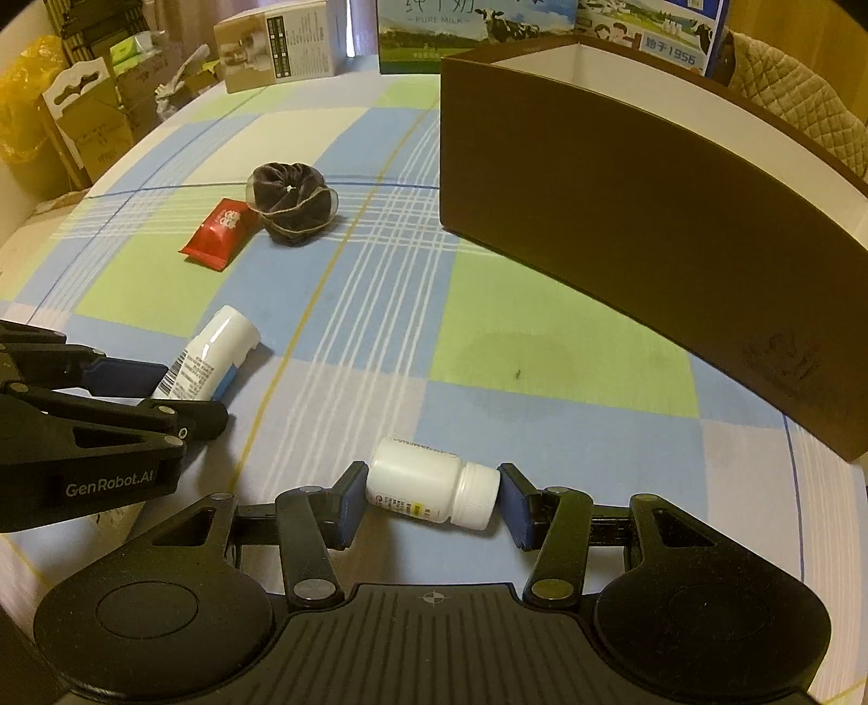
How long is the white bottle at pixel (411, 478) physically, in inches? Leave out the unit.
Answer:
1.7
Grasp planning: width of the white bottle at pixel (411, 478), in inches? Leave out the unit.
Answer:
0.9
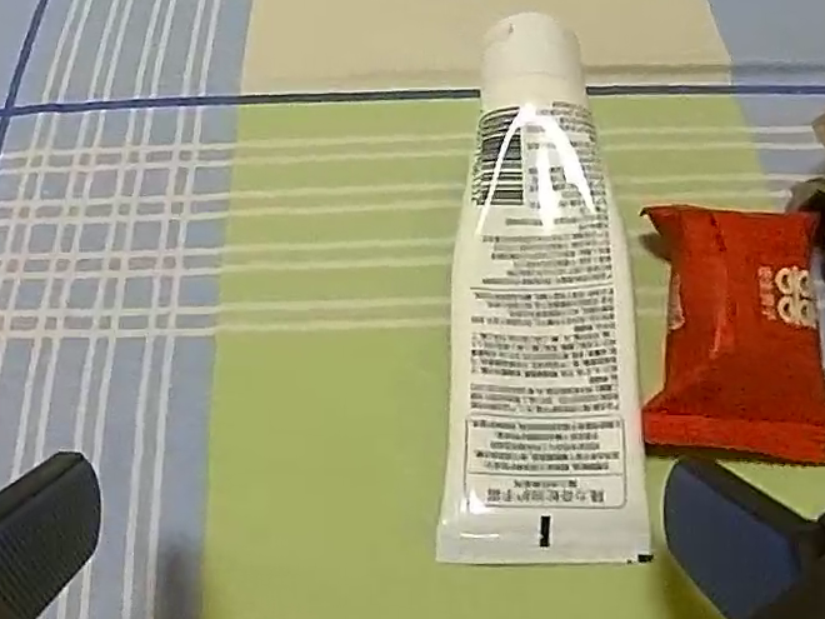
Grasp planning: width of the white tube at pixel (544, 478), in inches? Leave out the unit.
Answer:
1.6
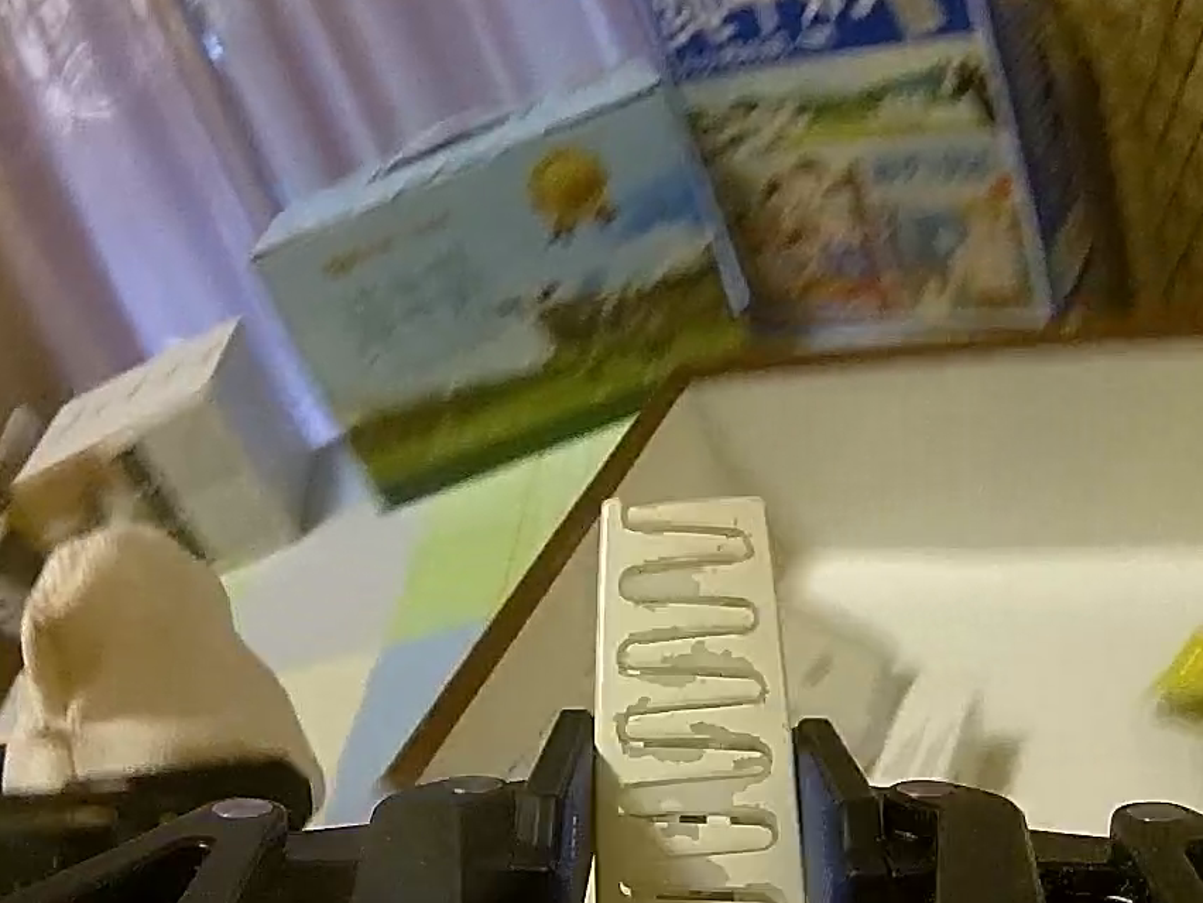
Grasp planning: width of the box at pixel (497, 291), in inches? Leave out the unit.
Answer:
10.8
